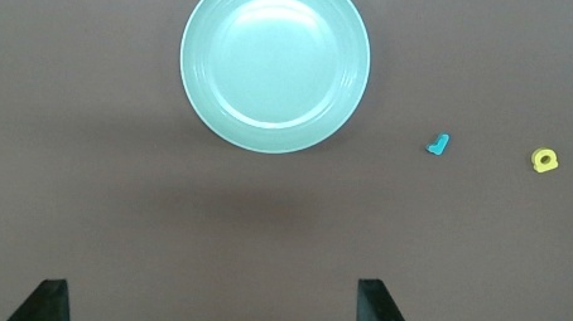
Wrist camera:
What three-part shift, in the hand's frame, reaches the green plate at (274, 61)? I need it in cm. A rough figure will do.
Right by 4 centimeters, then up by 8 centimeters, then forward by 37 centimeters
